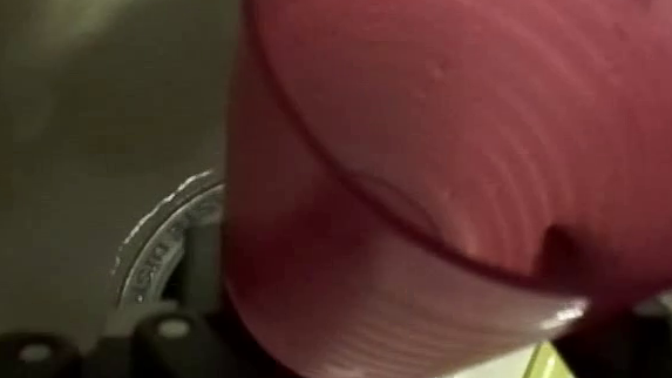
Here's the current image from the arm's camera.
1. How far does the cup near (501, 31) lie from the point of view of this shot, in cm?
15.1
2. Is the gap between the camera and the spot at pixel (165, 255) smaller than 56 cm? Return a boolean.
true
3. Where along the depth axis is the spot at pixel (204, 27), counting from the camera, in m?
0.272
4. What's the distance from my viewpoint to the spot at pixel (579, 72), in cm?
14.7
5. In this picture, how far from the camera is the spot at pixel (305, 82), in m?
0.168
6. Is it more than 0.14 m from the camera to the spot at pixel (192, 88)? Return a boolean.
true
